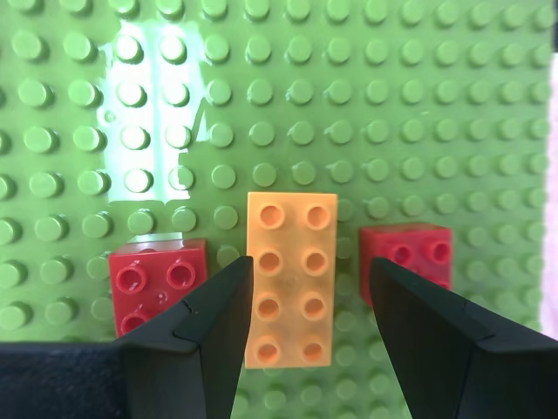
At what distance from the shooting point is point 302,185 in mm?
142

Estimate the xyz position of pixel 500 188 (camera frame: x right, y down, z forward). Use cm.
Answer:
(10.0, -1.0, 15.8)

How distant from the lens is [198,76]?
0.131 metres

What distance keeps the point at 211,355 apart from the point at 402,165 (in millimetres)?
116

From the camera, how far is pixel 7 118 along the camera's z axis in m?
0.122

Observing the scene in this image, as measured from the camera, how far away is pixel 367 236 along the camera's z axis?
0.461 ft

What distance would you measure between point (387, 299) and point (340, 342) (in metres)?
0.072

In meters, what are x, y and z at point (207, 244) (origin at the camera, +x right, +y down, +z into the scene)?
(-0.031, 0.014, 0.139)

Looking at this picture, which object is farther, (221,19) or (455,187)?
(455,187)

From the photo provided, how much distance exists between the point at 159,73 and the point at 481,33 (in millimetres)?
135

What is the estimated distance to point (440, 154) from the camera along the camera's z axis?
5.93 inches

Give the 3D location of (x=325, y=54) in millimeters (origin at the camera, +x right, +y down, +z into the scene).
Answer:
(16, -62, 137)

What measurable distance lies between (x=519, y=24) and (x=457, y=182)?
0.073 m

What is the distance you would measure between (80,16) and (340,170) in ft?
0.367

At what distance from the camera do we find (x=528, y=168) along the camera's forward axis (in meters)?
0.159

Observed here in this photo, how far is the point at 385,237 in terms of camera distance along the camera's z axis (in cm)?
13.3

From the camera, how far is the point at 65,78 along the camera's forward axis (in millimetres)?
124

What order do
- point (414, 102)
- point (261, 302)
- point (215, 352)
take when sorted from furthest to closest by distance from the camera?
point (414, 102)
point (261, 302)
point (215, 352)

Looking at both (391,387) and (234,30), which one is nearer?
(234,30)

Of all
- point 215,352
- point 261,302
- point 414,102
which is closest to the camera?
point 215,352

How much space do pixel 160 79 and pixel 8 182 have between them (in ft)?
0.217

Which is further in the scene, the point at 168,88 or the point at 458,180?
the point at 458,180

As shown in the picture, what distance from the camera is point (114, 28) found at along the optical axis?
0.408ft
